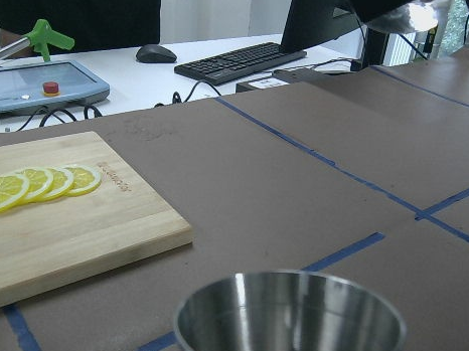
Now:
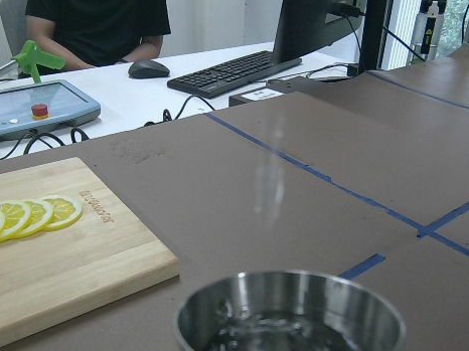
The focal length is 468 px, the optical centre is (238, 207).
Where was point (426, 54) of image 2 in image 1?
[428, 53]
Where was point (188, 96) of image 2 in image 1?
[196, 81]
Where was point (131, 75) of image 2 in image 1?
[138, 59]
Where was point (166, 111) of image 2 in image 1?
[176, 93]
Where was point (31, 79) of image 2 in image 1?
[41, 58]
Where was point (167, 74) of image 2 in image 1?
[174, 60]
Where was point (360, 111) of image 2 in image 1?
[364, 103]
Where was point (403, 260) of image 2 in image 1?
[401, 240]
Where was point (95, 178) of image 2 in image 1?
[111, 151]
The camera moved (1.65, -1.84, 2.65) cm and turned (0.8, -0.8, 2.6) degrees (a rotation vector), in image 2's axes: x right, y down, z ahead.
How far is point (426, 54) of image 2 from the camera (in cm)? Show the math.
Match in image 1: (428, 53)
Lens distortion: small
Corrected for the turn = (428, 53) rotated by (-0.8, 0.8, -2.6) degrees = (428, 51)
Parallax in y = 51 - 54 = -3 px, too small to triangulate
Estimated depth ≈ 117.9 cm
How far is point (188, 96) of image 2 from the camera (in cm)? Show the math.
Match in image 1: (196, 81)
Lens distortion: small
Corrected for the turn = (196, 81) rotated by (-0.8, 0.8, -2.6) degrees = (197, 90)
Parallax in x = 197 - 188 = 9 px, too small to triangulate
Estimated depth ≈ 113.0 cm
